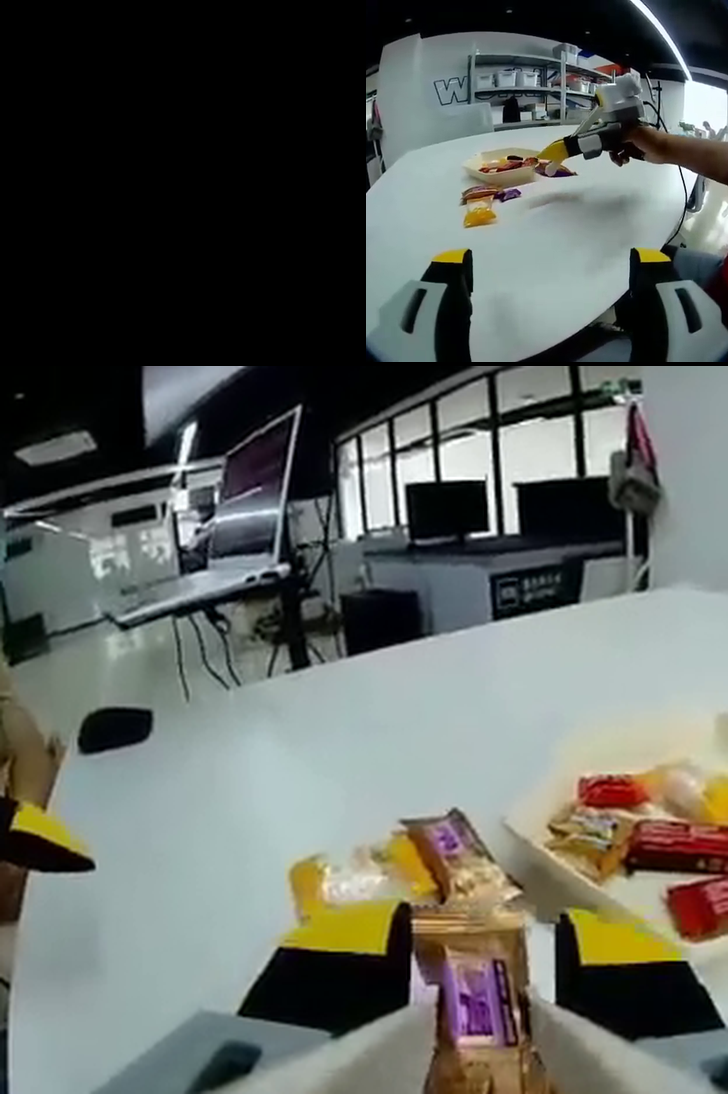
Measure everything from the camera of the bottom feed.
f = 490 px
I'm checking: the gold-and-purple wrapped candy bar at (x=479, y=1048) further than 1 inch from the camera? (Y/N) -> Y.
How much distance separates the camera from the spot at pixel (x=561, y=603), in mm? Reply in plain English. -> In this image, the depth of the spot at pixel (x=561, y=603) is roughly 2159 millimetres.
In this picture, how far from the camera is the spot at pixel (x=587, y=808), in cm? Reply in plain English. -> From the viewpoint of this photo, the spot at pixel (x=587, y=808) is 25.3 centimetres away.
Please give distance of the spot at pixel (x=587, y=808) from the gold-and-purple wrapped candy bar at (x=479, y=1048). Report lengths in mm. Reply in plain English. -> Going straight from the spot at pixel (x=587, y=808) to the gold-and-purple wrapped candy bar at (x=479, y=1048) covers 199 millimetres.
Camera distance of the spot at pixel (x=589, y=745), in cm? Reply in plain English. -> Seen from the camera, the spot at pixel (x=589, y=745) lies at a depth of 29.1 centimetres.
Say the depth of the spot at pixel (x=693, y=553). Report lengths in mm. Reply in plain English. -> Along the camera's viewing axis, the spot at pixel (x=693, y=553) is 1925 millimetres out.
